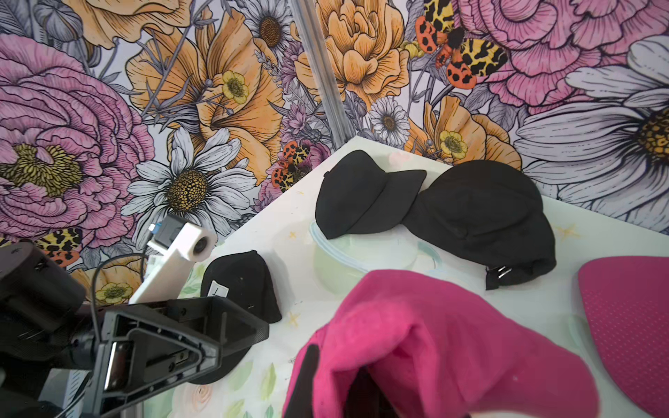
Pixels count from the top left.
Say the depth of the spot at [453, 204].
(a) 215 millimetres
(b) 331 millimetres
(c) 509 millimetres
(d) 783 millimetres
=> b
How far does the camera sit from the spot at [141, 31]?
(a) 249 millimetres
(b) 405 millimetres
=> b
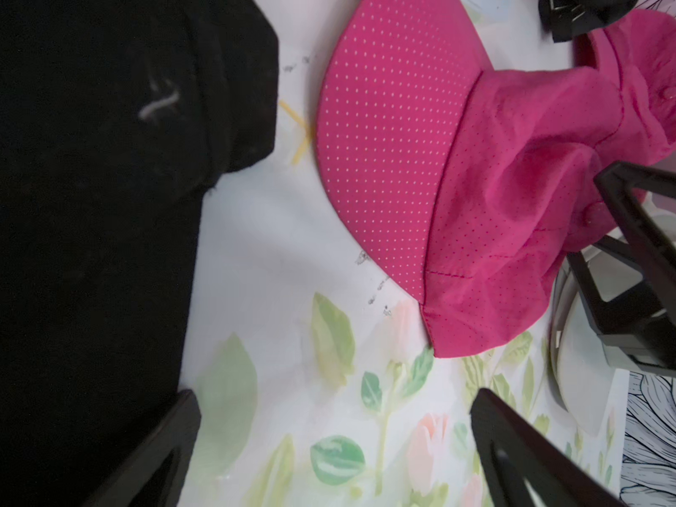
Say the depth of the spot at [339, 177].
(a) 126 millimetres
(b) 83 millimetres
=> a
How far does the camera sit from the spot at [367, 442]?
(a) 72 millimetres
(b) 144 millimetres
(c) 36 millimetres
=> b
